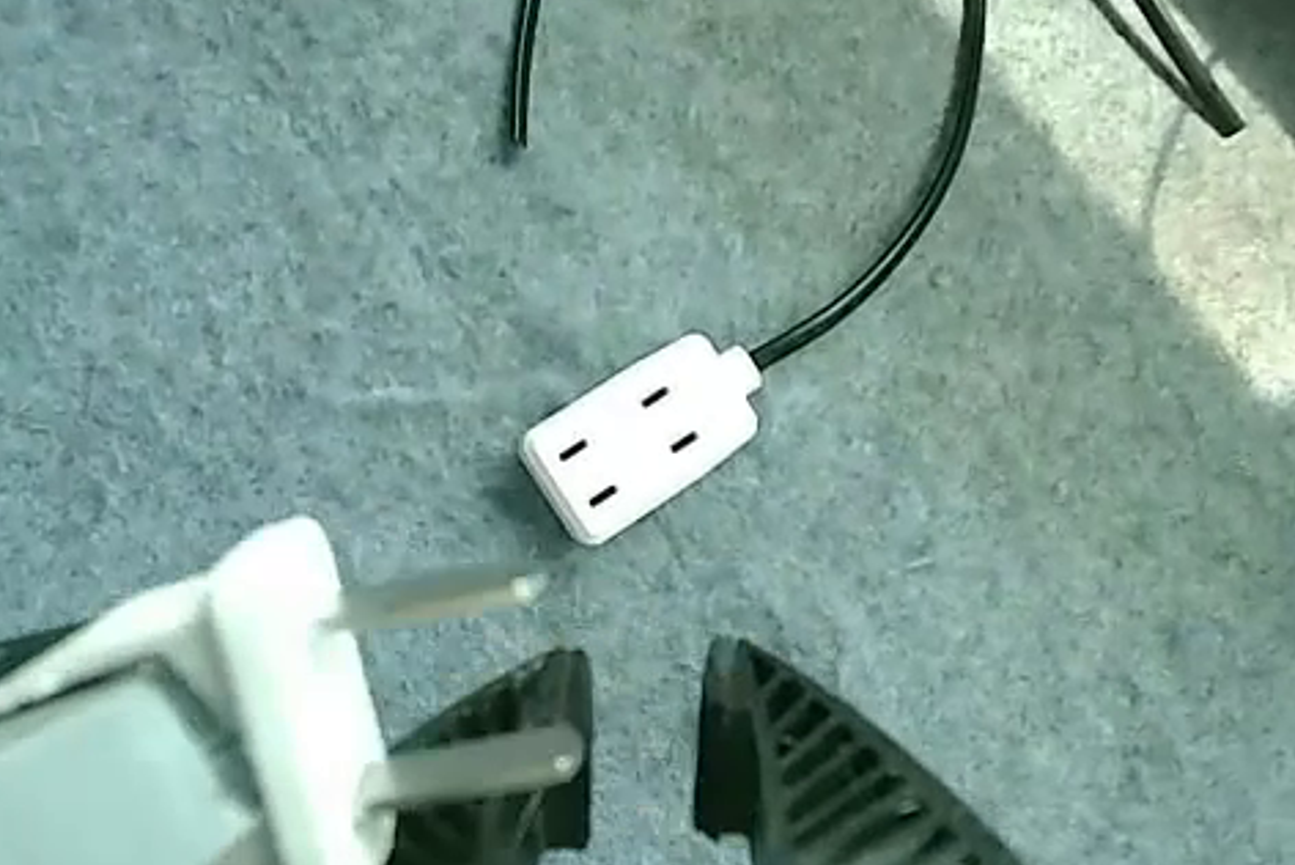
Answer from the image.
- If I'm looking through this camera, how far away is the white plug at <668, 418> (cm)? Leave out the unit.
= 28.0
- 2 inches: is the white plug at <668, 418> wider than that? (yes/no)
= no
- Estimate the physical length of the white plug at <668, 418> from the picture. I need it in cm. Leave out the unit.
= 5.7
